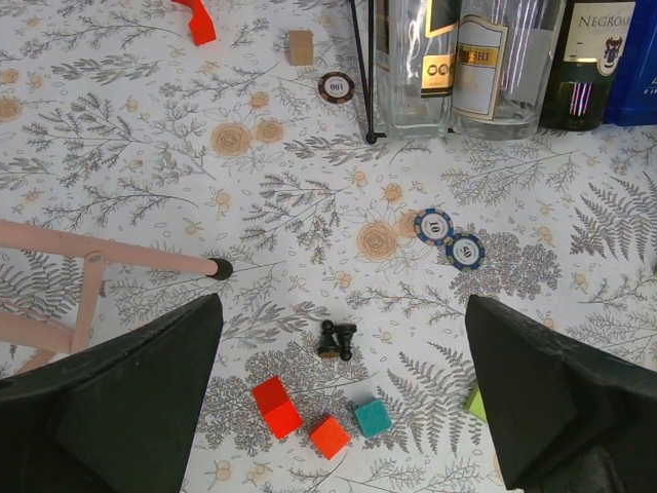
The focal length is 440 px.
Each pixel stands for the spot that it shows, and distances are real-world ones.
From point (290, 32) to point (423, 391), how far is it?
0.391 m

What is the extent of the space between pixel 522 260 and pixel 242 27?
397 millimetres

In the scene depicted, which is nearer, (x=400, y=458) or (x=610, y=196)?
(x=400, y=458)

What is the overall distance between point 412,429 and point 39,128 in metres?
0.460

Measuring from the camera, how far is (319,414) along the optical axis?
15.17 inches

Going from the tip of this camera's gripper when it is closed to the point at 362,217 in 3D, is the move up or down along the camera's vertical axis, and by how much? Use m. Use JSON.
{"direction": "up", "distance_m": 0.050}

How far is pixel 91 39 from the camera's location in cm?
48.3

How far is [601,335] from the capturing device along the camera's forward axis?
1.387 feet

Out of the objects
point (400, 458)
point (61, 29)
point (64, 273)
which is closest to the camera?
point (400, 458)

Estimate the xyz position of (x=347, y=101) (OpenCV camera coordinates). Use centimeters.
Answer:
(2.1, -15.8, 48.1)

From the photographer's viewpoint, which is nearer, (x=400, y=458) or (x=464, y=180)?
(x=400, y=458)

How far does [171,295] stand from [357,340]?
0.573 ft

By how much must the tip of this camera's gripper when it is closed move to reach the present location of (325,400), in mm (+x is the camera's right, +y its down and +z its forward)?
(-7, 115, 240)

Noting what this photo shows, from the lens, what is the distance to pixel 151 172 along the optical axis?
1.451 ft

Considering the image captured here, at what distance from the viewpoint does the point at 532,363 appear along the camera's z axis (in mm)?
98

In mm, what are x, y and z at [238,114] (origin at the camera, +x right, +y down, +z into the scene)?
(-93, -138, 468)

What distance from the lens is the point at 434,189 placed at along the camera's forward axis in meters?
0.458

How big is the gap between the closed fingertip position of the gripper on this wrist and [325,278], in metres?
0.273

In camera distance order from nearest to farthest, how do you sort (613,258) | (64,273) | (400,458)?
1. (400,458)
2. (64,273)
3. (613,258)

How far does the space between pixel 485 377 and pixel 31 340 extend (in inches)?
12.54

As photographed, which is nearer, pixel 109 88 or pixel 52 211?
pixel 52 211

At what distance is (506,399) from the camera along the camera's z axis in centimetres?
11.3

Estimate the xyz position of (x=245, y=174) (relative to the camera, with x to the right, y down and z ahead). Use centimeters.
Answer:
(-8.2, -7.2, 44.8)

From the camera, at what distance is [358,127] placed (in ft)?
1.553

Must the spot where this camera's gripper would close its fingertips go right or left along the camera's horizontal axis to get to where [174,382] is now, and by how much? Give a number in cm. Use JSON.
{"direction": "left", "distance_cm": 4.3}

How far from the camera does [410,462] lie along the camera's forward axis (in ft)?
1.239

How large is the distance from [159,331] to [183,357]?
14 mm
